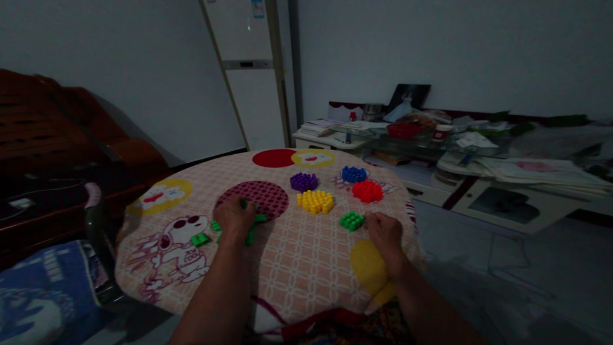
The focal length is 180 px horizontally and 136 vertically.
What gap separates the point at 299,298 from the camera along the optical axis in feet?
0.913

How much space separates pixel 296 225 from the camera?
44.1 cm

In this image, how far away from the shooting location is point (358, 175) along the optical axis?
0.607m

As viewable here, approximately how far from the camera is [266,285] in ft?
0.999

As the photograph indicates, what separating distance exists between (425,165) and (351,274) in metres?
1.330

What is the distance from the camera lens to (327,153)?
88.0cm

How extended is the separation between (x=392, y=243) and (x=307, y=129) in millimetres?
1291

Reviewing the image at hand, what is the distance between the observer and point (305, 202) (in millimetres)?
481

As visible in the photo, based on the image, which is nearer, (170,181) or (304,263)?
(304,263)

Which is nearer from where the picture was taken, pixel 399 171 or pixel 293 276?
pixel 293 276

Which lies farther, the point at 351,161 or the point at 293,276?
the point at 351,161

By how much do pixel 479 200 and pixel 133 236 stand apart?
1.493 metres

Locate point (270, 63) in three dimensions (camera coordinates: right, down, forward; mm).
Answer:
(-247, -981, 1425)

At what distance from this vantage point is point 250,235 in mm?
396

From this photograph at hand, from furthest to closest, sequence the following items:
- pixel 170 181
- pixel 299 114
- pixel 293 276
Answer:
1. pixel 299 114
2. pixel 170 181
3. pixel 293 276

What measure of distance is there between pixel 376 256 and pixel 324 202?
0.671 feet

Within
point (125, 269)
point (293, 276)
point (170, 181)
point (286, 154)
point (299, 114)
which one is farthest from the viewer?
point (299, 114)

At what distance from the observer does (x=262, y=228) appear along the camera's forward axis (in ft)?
1.434

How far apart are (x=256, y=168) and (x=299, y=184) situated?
0.875ft

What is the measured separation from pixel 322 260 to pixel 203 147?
179.4cm

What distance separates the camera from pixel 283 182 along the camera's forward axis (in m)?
0.643

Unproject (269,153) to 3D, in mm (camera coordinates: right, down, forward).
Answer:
(-178, -116, 901)

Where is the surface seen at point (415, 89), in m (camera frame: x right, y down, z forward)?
(0.672, -0.668, 1.210)
